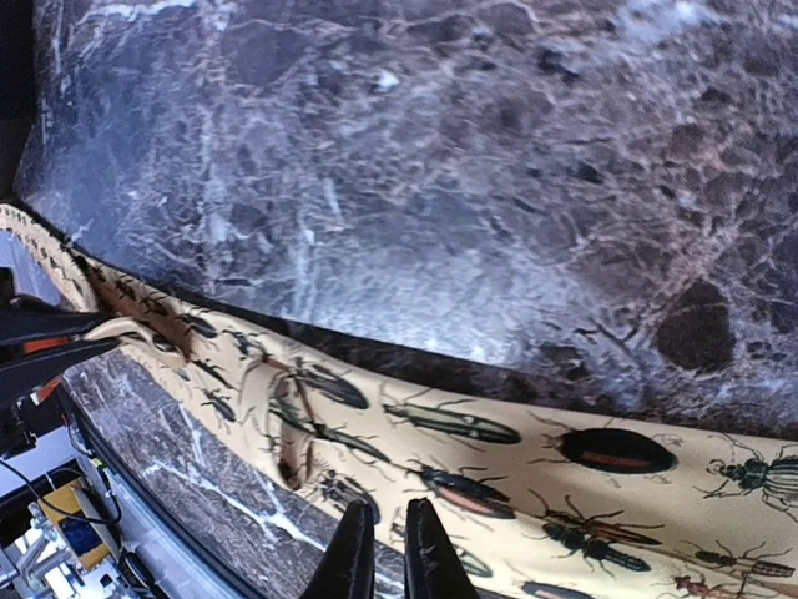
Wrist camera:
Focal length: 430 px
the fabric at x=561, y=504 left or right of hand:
right
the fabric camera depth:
84 millimeters
